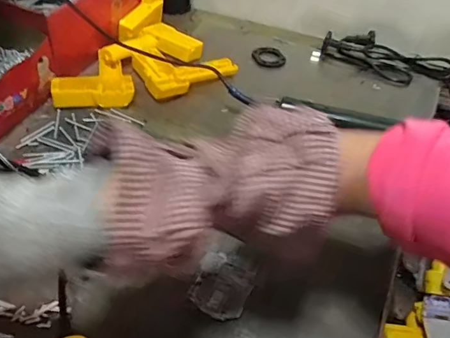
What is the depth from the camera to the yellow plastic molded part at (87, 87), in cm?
67.6
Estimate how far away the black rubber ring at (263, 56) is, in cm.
75.1
